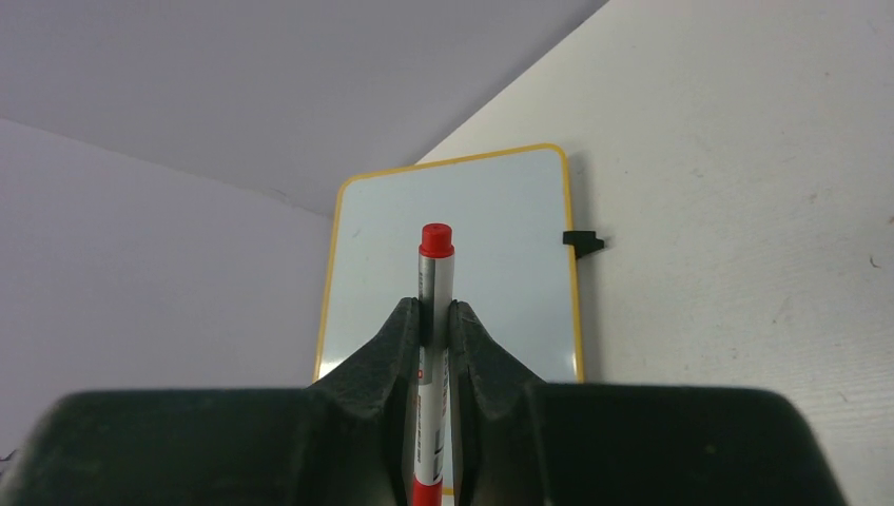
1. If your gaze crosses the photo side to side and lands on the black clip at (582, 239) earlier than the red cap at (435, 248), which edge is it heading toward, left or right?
left
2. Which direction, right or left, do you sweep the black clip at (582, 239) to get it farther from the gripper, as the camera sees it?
right
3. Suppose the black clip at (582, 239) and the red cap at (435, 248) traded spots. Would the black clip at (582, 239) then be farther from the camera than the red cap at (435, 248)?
no
